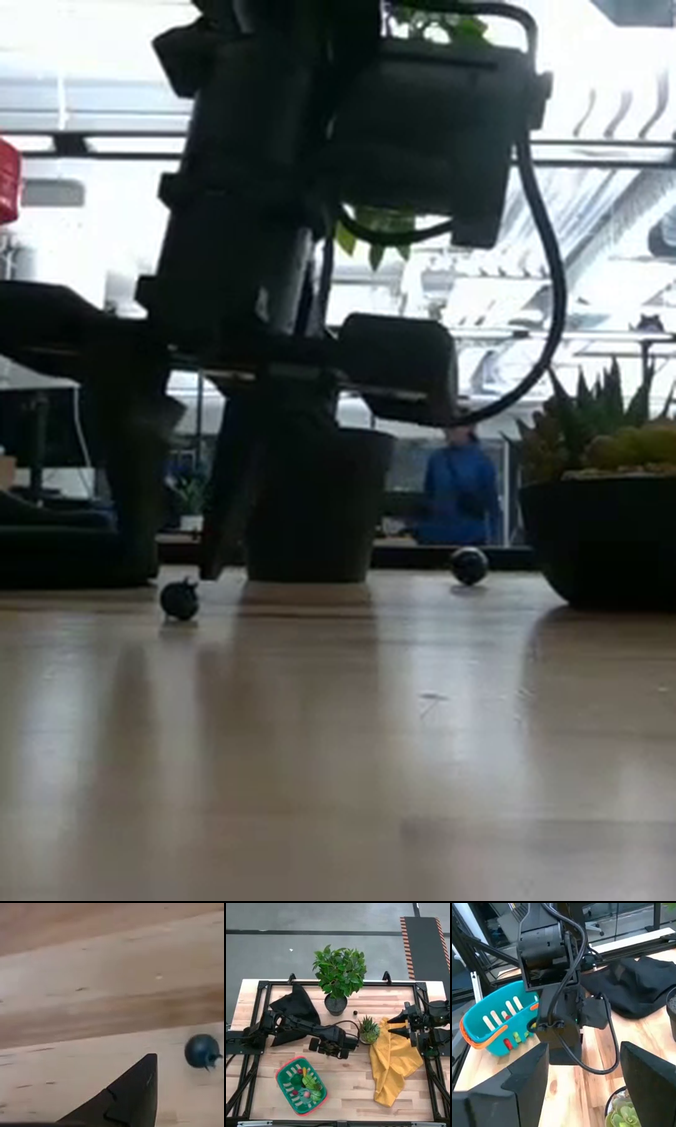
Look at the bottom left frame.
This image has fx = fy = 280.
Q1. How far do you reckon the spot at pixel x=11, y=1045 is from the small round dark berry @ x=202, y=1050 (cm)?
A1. approx. 9.6 centimeters

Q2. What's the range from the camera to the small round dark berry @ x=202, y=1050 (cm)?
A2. approx. 11.4 centimeters

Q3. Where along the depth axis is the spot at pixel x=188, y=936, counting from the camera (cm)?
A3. approx. 10.2 centimeters

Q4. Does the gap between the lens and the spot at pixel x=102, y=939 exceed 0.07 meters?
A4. yep

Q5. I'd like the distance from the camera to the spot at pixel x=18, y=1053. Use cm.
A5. approx. 15.4 centimeters

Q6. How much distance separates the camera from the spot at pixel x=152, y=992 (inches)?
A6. approx. 4.6 inches

